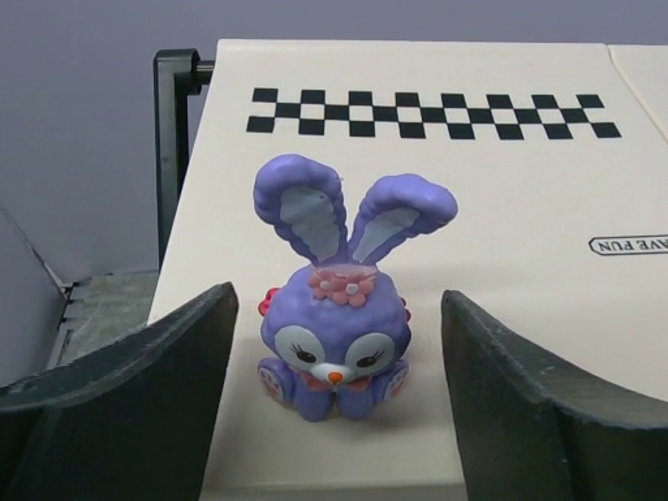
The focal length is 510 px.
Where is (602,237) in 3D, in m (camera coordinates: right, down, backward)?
(0.109, -0.005, -0.202)

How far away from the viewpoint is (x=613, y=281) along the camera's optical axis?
187 millimetres

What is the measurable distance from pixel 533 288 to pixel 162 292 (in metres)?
0.134

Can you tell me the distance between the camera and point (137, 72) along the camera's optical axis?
1.604 feet

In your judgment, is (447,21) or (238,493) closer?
(238,493)

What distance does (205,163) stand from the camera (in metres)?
0.228

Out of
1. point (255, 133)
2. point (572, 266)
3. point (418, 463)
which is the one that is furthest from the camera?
point (255, 133)

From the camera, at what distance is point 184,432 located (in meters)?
0.110

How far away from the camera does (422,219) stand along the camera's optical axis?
10.5 cm

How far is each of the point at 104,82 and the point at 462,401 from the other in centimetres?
49.5

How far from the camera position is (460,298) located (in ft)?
0.434

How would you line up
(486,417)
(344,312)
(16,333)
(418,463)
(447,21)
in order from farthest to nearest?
(16,333), (447,21), (418,463), (344,312), (486,417)

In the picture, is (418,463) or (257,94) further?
(257,94)

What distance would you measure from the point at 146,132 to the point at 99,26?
0.117 meters

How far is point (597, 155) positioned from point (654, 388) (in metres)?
0.121

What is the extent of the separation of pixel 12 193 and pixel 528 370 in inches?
25.90

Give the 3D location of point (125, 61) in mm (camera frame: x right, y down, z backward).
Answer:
(-195, -177, -480)

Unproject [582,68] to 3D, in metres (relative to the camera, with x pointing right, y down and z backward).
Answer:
(0.142, -0.104, -0.281)

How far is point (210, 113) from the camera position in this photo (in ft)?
0.820

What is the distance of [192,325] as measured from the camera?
0.114 metres

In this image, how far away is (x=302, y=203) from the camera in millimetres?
104

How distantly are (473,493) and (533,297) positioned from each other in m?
0.093
